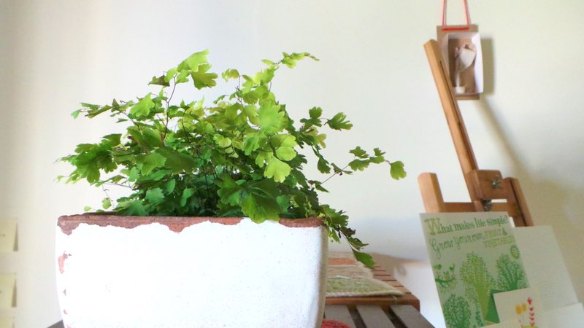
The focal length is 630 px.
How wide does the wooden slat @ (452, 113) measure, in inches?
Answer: Just about 0.7 inches.
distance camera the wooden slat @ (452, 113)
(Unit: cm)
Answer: It's 86.0 centimetres away.
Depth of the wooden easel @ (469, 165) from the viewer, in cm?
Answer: I'd say 84.0 centimetres.
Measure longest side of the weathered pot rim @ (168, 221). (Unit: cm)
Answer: Best guess, 18.3 centimetres.
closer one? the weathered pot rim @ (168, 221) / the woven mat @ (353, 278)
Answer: The weathered pot rim is closer.
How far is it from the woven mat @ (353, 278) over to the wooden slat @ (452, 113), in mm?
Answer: About 274 millimetres, straight-line.
